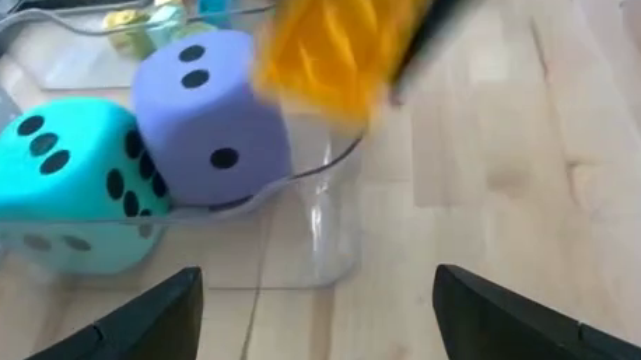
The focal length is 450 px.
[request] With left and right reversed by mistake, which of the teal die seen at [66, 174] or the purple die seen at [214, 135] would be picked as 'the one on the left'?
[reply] The purple die.
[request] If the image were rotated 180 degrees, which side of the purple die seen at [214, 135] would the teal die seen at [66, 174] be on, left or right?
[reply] Right.
